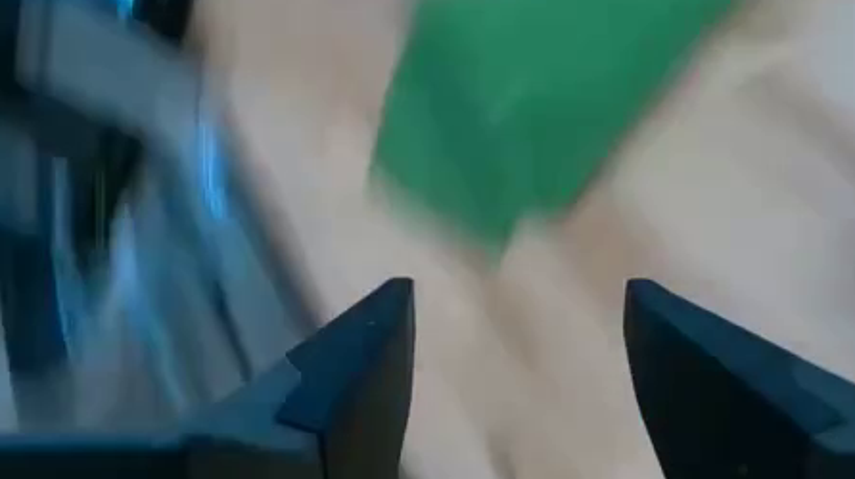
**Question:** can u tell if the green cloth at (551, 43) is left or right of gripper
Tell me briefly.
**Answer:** Pretty sure it's right.

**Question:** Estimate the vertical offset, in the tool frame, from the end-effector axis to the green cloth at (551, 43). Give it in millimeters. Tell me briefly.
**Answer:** 30 mm up in the wrist view.

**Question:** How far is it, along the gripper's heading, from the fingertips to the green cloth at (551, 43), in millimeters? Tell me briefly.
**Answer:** About 127 mm, forward only.

